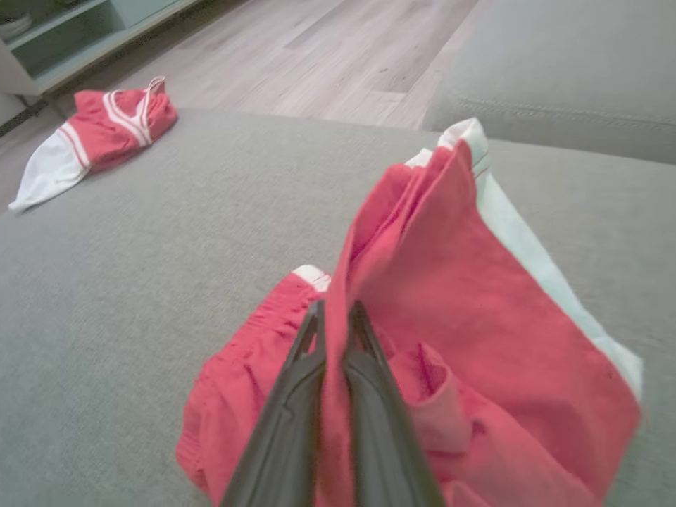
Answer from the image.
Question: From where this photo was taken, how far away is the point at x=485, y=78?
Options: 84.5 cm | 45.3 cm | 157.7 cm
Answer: 45.3 cm

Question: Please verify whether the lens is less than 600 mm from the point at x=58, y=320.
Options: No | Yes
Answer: Yes

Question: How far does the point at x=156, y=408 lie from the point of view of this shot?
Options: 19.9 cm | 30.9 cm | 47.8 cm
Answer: 19.9 cm

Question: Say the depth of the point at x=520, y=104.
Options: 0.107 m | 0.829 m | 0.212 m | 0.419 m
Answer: 0.419 m

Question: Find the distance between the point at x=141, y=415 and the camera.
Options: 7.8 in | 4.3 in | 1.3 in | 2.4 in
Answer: 7.8 in

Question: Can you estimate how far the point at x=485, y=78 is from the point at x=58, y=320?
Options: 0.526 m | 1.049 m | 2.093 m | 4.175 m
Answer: 0.526 m

